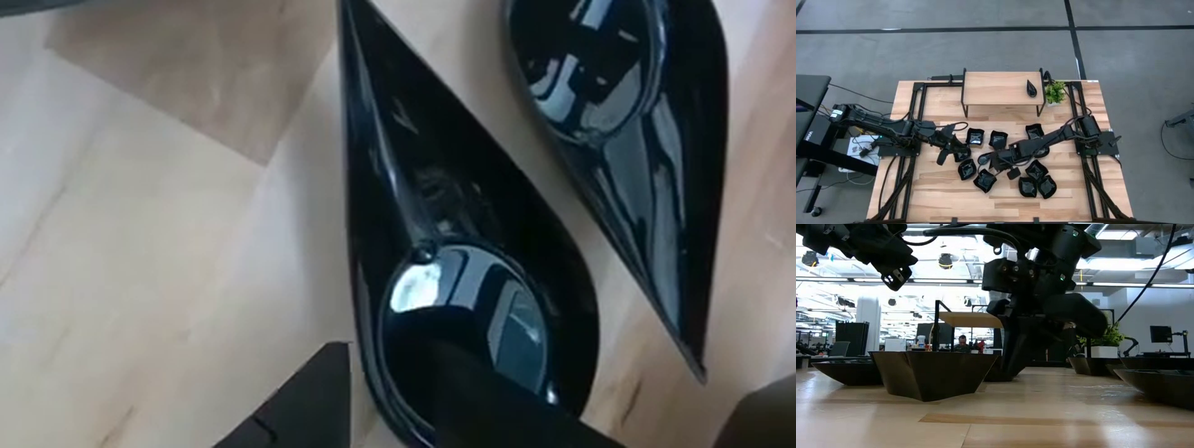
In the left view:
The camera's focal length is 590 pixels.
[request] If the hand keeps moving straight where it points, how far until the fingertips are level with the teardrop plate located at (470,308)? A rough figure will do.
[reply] 5 millimetres
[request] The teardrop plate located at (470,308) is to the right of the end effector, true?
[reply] Yes
